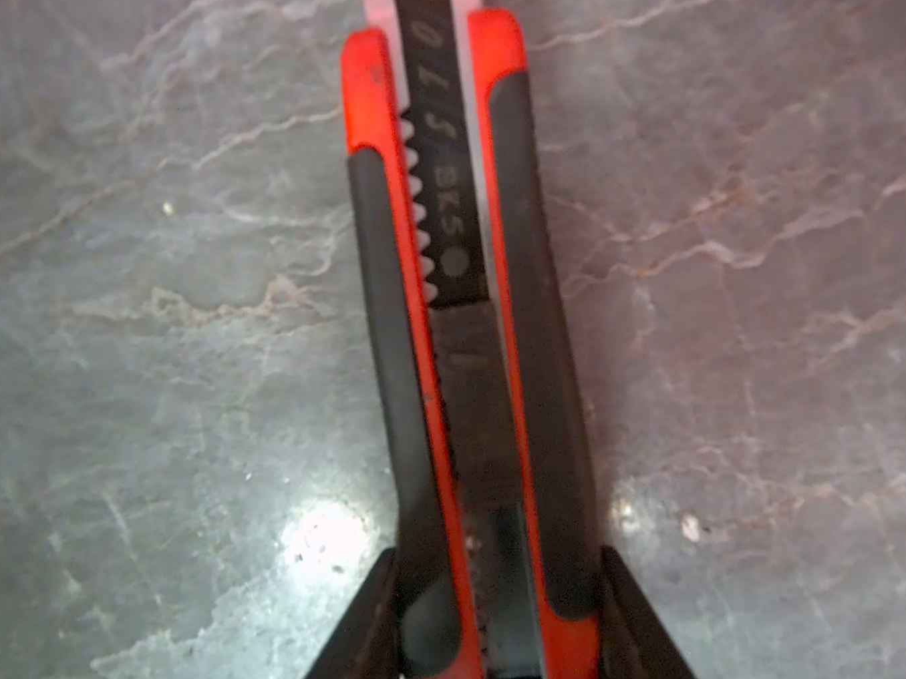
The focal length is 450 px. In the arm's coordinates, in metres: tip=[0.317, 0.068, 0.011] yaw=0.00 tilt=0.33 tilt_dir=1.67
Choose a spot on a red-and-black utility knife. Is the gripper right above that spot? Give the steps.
Red-and-black utility knife: at (558, 675)
Where the gripper would land: (485, 578)
Error right in the image ≈ 0.013 m
Error up in the image ≈ -0.003 m
Image right, in the arm's axes = (cos(yaw), sin(yaw)) = (cos(0.00), sin(0.00)) = (1.000, 0.000)
Image up, in the arm's axes = (-sin(yaw), cos(yaw)) = (0.000, 1.000)
Move = error right × image right + error up × image up = 0.013 × (1.000, 0.000) + (-0.003) × (0.000, 1.000) = (0.013, -0.003) m
Goal = tip + move = (0.317, 0.068) + (0.013, -0.003) = (0.330, 0.065) m
Length of the move = √(0.013² + (-0.003)²) = 0.013 m
Lined up (within 0.02 m)? 0.013 < 0.02, so yes
